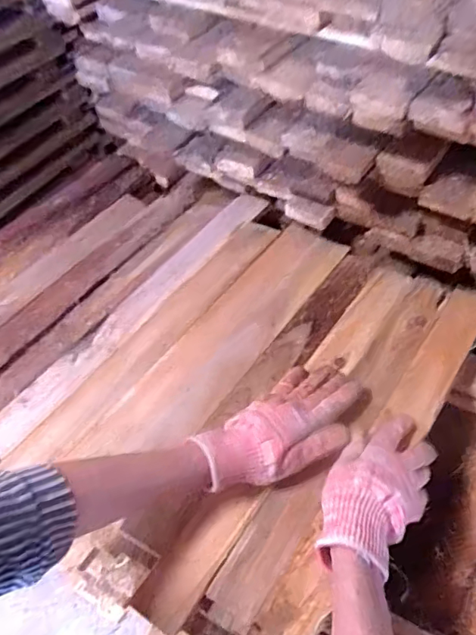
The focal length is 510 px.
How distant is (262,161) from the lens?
787 millimetres

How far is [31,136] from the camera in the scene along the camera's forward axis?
1.437 metres

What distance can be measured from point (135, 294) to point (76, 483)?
0.347 meters

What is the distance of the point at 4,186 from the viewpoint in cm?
138.6

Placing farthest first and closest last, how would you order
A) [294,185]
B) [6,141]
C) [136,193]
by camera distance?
[6,141] → [136,193] → [294,185]

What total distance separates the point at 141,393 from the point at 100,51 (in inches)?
21.81

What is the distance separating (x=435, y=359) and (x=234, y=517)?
296 mm

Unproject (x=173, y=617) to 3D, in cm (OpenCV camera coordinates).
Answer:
(-5.7, 27.1, 42.6)

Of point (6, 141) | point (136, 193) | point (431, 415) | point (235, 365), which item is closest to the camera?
point (431, 415)

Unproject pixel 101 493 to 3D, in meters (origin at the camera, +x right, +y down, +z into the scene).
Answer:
(-0.110, 0.149, 0.417)

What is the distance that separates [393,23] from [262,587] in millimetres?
542

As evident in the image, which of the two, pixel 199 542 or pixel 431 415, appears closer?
pixel 199 542

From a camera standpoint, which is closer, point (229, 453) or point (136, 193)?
point (229, 453)

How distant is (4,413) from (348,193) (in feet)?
1.669

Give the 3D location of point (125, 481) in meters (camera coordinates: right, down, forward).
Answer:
(-0.093, 0.143, 0.428)

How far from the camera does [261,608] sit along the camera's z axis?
1.379 feet

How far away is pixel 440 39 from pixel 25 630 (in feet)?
5.004

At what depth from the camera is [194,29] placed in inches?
28.71

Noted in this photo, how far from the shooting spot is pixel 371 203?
69.6 cm

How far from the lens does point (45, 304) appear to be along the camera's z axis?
73.4 cm

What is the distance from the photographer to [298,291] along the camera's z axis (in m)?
0.687

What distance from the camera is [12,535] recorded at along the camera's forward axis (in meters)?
0.376

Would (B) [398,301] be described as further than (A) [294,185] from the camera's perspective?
No
